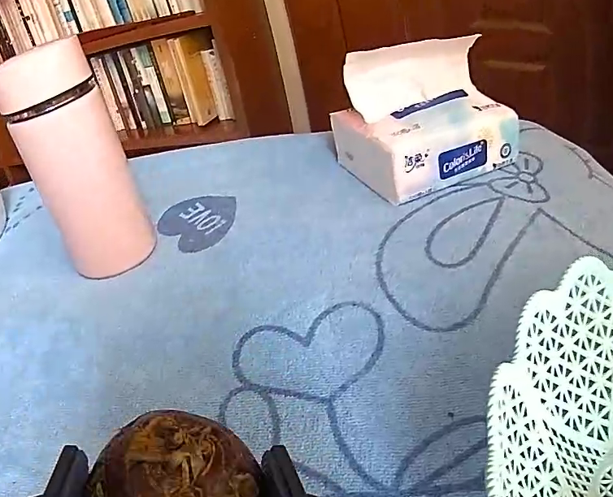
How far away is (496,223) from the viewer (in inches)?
12.63

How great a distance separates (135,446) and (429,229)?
10.17 inches

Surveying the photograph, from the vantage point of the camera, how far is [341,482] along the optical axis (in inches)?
7.23

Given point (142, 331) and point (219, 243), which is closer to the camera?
point (142, 331)

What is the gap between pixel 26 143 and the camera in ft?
0.90

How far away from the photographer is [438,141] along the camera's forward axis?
34.6 centimetres

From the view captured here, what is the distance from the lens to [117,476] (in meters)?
0.09

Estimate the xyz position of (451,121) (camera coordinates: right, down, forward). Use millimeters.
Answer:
(110, -95, 352)

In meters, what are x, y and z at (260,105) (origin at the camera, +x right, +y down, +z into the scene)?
(-0.091, -0.325, 1.110)

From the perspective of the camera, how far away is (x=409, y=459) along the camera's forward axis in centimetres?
19.0

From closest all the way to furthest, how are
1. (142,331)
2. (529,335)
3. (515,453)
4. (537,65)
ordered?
(515,453), (529,335), (142,331), (537,65)

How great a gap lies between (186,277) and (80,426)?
0.404 feet

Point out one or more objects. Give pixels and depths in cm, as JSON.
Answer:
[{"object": "tabletop", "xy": [258, 258], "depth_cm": 31.9}, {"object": "dark brown fruit", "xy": [176, 490], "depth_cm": 9.4}]

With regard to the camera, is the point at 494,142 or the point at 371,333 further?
the point at 494,142

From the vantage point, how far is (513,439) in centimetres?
15.5

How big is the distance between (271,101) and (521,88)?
587mm

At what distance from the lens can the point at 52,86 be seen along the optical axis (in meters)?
0.26

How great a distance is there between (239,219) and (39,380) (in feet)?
0.60
